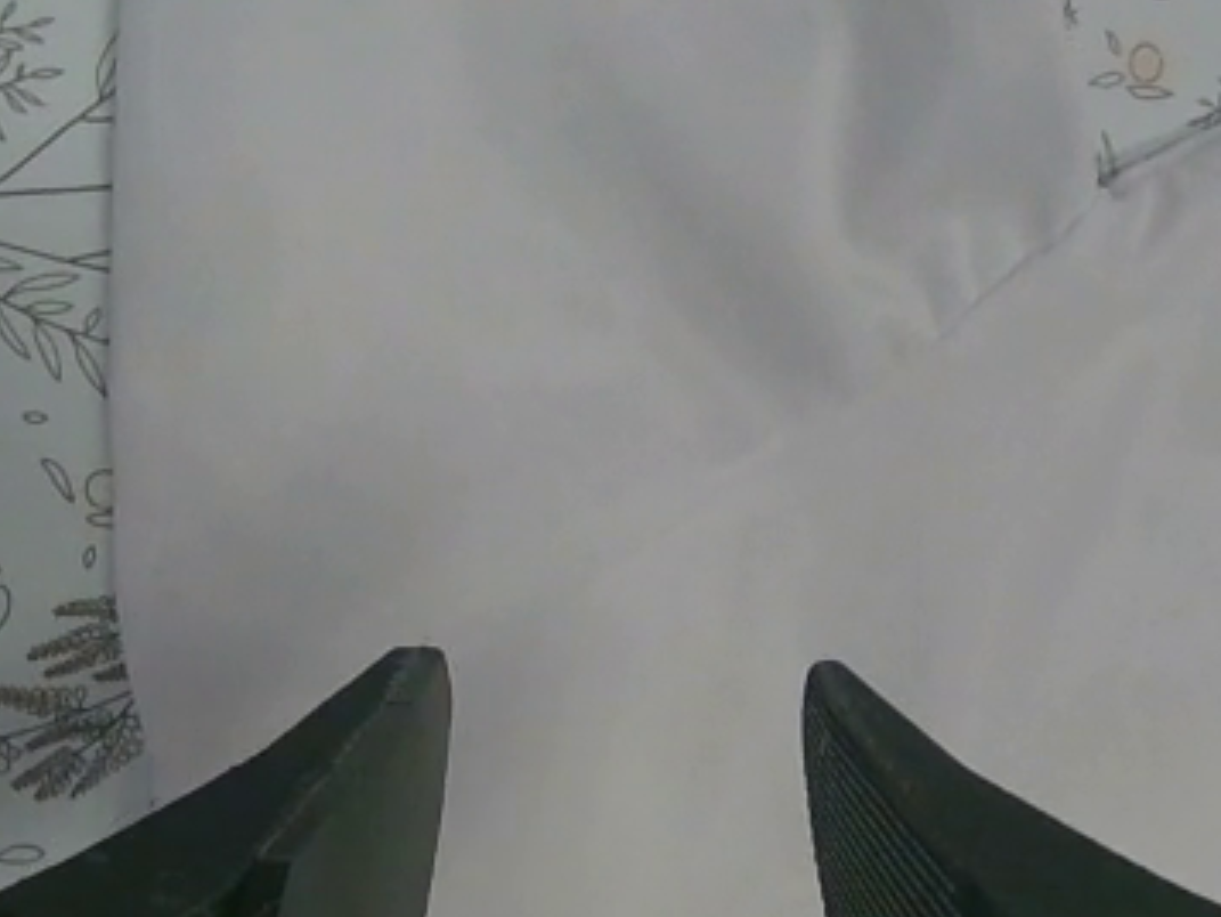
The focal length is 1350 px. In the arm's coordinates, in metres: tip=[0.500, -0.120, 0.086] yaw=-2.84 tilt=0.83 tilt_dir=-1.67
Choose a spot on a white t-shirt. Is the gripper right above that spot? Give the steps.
White t-shirt: at (1205, 579)
Where the gripper would land: (449, 584)
Error right in the image ≈ 0.157 m
Error up in the image ≈ -0.009 m
Image right, in the arm's axes = (cos(yaw), sin(yaw)) = (cos(-2.84), sin(-2.84)) = (-0.955, -0.297)
Image up, in the arm's axes = (-sin(yaw), cos(yaw)) = (0.297, -0.955)
Move = error right × image right + error up × image up = 0.157 × (-0.955, -0.297) + (-0.009) × (0.297, -0.955) = (-0.153, -0.038) m
Target = tip + move = (0.500, -0.120) + (-0.153, -0.038) = (0.347, -0.158) m
Length of the move = √((-0.153)² + (-0.038)²) = 0.158 m
Lined up (within 0.02 m)? 0.158 ≥ 0.02, so no
